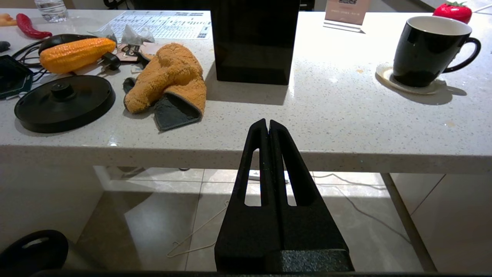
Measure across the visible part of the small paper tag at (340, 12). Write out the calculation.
True span ≈ 10.3 cm
Edges: (325, 12), (366, 12)
Apparent span = 366 - 325 = 41 px
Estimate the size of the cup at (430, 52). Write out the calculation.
True span ≈ 11.8 cm
Edges: (398, 45), (471, 61)
Apparent span = √((471 - 398)² + (61 - 45)²) = 75 px
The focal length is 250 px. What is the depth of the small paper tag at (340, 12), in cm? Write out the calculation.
Depth = focal length · true span / apparent span = 250 · 10.3 / 41 = 62.8 cm
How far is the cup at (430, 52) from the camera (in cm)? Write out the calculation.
Depth = focal length · true span / apparent span = 250 · 11.8 / 75 = 39.3 cm
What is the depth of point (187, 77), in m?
0.40
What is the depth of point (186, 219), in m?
1.24
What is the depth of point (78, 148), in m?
0.34
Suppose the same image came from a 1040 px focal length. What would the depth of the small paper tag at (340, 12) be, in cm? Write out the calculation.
Depth = focal length · true span / apparent span = 1040 · 10.3 / 41 = 261.3 cm
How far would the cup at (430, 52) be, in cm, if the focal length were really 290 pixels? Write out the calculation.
Depth = focal length · true span / apparent span = 290 · 11.8 / 75 = 45.6 cm
